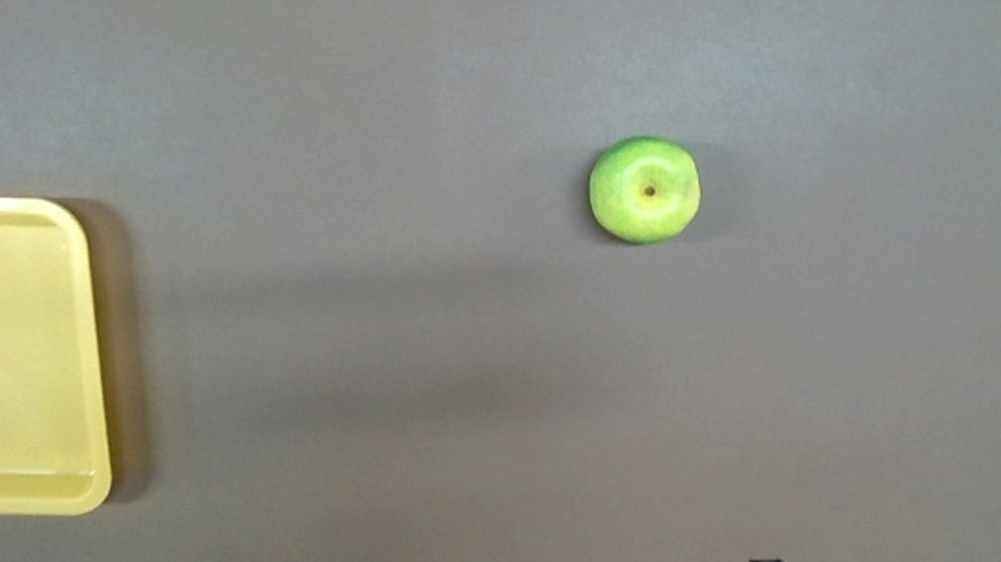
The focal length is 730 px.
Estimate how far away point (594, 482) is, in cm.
62.6
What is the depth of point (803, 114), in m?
0.560
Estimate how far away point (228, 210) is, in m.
0.577
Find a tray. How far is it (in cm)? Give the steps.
Pixel: (40, 350)
Opposite edges: (47, 200), (47, 514)
Span in pixels = 514 − 200 = 314 px
Actual span ≈ 26.4 cm
Distance = focal length × actual span ÷ span in pixels = 730 × 26.4 ÷ 314 = 61.4 cm
